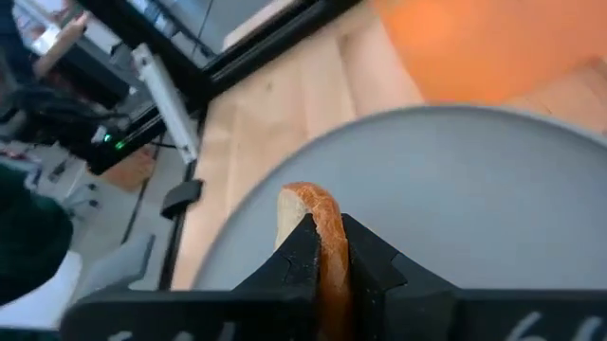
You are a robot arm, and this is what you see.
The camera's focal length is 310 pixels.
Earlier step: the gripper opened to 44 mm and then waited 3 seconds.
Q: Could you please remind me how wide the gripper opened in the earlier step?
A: The gripper opened to 44 mm.
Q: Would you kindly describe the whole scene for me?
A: A dark gripper is at a piece of food with a browned edge, over a round grey plate on a light tabletop. A flat orange area is at the upper right. The left side shows a blurry, cluttered room with a dark frame along the table's edge.
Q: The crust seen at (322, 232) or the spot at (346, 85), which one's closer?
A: The crust seen at (322, 232).
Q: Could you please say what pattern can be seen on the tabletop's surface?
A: The tabletop shows plank-like bands in lighter and darker tan, like wood.
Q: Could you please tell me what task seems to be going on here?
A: The gripper seems to be picking up or setting down a piece of food that looks like bread at a grey plate.
